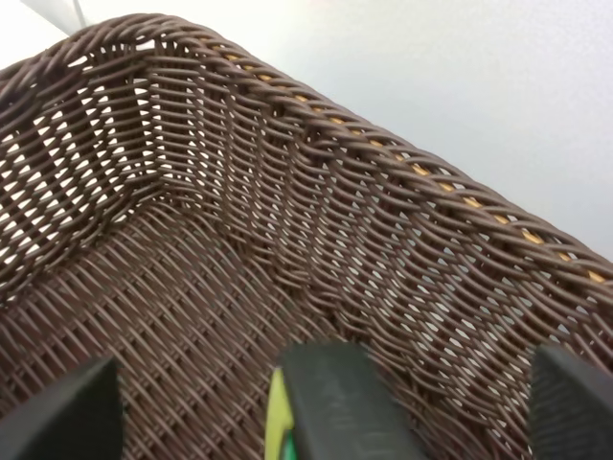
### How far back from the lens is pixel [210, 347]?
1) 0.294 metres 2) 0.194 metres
1)

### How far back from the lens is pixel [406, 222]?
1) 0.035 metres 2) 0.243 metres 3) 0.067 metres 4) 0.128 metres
2)

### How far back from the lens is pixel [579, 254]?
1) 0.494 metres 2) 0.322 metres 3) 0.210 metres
3)

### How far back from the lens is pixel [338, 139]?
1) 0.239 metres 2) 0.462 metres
1)

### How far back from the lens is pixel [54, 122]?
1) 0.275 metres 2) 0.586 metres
1)

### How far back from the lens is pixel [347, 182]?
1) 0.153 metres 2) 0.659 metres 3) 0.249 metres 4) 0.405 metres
3)

